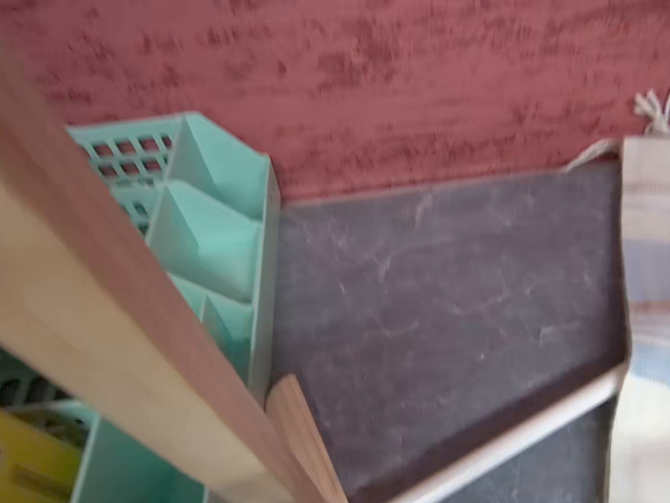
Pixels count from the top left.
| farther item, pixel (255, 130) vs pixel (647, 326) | pixel (255, 130) |
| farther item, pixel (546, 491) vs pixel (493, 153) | pixel (493, 153) |
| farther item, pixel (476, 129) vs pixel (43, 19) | pixel (476, 129) |
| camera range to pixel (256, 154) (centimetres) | 42.3 |
